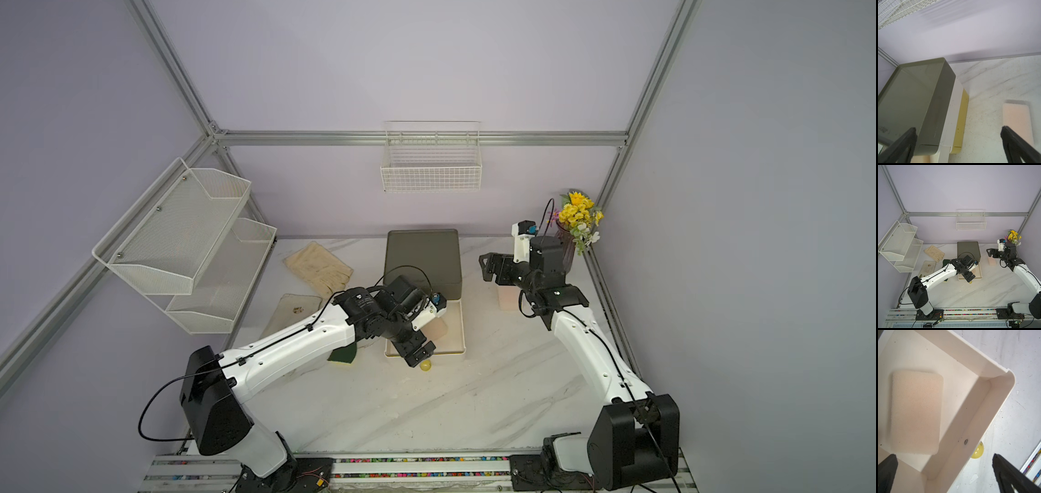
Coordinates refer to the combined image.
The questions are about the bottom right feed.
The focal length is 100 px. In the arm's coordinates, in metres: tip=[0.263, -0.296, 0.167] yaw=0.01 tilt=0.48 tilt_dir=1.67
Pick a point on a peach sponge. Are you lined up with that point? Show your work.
Peach sponge: pixel (916, 411)
Going straight down, the gripper lands at: (948, 435)
Gap right in the image ≈ -0.045 m
Gap up in the image ≈ 0.041 m
Image right, in the arm's axes = (cos(yaw), sin(yaw)) = (cos(0.01), sin(0.01)) = (1.000, 0.010)
Image up, in the arm's axes = (-sin(yaw), cos(yaw)) = (-0.010, 1.000)
Move = gap right × image right + gap up × image up = -0.045 × (1.000, 0.010) + 0.041 × (-0.010, 1.000) = (-0.045, 0.041) m
New position = tip + move = (0.263, -0.296) + (-0.045, 0.041) = (0.218, -0.255) m
Length of the move = √((-0.045)² + 0.041²) = 0.061 m
Lined up (within 0.02 m)? 0.061 ≥ 0.02, so no
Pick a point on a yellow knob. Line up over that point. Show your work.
Yellow knob: pixel (977, 452)
Going straight down, the gripper lands at: (948, 435)
Gap right in the image ≈ 0.043 m
Gap up in the image ≈ -0.014 m
Image right, in the arm's axes = (cos(yaw), sin(yaw)) = (cos(0.01), sin(0.01)) = (1.000, 0.010)
Image up, in the arm's axes = (-sin(yaw), cos(yaw)) = (-0.010, 1.000)
Move = gap right × image right + gap up × image up = 0.043 × (1.000, 0.010) + (-0.014) × (-0.010, 1.000) = (0.043, -0.014) m
New position = tip + move = (0.263, -0.296) + (0.043, -0.014) = (0.306, -0.310) m
Length of the move = √(0.043² + (-0.014)²) = 0.045 m
Lined up already (within 0.02 m)? 0.045 ≥ 0.02, so no
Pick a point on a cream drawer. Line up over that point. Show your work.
Cream drawer: pixel (997, 390)
Going straight down, the gripper lands at: (948, 435)
Gap right in the image ≈ 0.071 m
Gap up in the image ≈ 0.068 m
Image right, in the arm's axes = (cos(yaw), sin(yaw)) = (cos(0.01), sin(0.01)) = (1.000, 0.010)
Image up, in the arm's axes = (-sin(yaw), cos(yaw)) = (-0.010, 1.000)
Move = gap right × image right + gap up × image up = 0.071 × (1.000, 0.010) + 0.068 × (-0.010, 1.000) = (0.070, 0.069) m
New position = tip + move = (0.263, -0.296) + (0.070, 0.069) = (0.333, -0.227) m
Length of the move = √(0.070² + 0.069²) = 0.098 m
Lined up already (within 0.02 m)? 0.098 ≥ 0.02, so no
